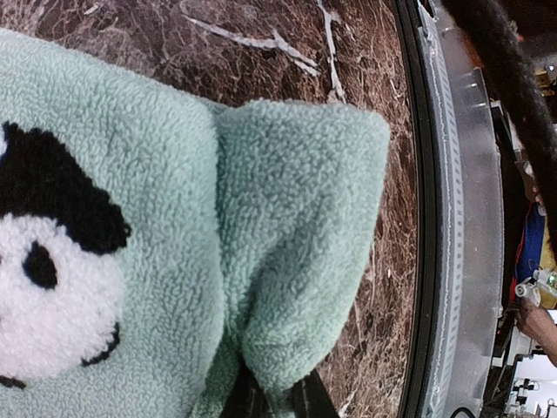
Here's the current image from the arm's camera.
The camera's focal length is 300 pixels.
sideways and vertical correction to aim the gripper at the pale mint-green towel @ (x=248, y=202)? Use a full sentence.
The horizontal and vertical correction to target the pale mint-green towel is 0.007 m left and 0.062 m up.

sideways and vertical correction to aim the gripper at the fuzzy black-and-white motif @ (x=63, y=226)? Use a full sentence.
The horizontal and vertical correction to target the fuzzy black-and-white motif @ (x=63, y=226) is 0.048 m left and 0.061 m up.

